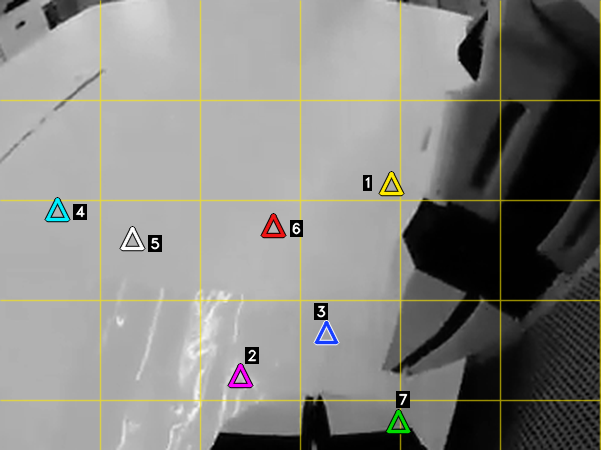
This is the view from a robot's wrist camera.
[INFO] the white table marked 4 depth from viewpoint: 303 millimetres
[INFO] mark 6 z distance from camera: 275 millimetres
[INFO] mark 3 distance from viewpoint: 218 millimetres
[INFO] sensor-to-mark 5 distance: 274 millimetres
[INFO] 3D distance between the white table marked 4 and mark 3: 284 millimetres
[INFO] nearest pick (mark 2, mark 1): mark 2
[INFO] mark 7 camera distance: 82 millimetres
